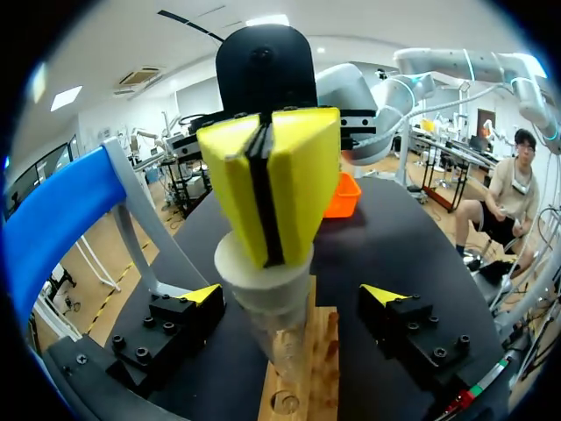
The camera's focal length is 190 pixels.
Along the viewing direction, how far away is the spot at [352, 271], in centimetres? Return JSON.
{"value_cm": 30}
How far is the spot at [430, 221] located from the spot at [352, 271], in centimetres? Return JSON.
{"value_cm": 29}
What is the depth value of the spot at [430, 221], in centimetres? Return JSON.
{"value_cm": 39}
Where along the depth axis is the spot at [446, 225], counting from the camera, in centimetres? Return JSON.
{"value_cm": 147}
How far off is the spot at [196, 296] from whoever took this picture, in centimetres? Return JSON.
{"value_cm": 8}
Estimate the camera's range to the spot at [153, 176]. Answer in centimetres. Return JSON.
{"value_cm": 373}
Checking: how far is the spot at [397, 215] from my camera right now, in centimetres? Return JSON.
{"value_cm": 42}
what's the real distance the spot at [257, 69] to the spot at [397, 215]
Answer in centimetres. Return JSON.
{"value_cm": 45}
